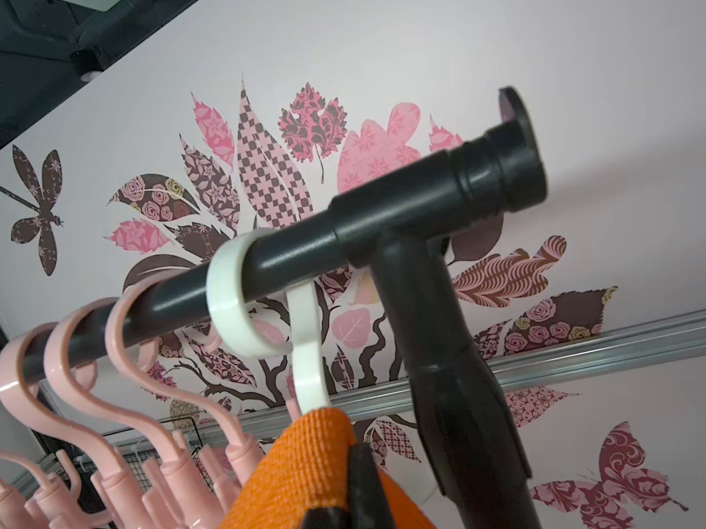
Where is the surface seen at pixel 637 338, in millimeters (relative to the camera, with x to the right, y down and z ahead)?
(326, 80, 432)

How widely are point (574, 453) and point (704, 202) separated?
1.108 ft

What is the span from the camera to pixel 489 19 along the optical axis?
38.0 cm

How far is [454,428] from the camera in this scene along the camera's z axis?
120mm

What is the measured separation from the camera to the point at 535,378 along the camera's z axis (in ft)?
1.513

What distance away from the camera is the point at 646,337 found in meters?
0.429

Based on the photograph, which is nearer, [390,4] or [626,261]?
[390,4]

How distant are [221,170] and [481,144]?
0.458 meters

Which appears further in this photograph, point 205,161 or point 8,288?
point 8,288

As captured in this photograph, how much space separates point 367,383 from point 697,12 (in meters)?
0.535

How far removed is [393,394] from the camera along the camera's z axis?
53.2 centimetres

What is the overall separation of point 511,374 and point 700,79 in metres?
0.344

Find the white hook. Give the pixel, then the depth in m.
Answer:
(308, 350), 0.136 m

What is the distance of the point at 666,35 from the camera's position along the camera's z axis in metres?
0.356

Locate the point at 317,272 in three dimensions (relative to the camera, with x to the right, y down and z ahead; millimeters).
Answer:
(-12, 2, 128)

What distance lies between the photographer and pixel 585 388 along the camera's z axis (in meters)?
0.493

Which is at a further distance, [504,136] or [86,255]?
[86,255]

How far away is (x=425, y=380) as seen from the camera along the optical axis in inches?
4.76
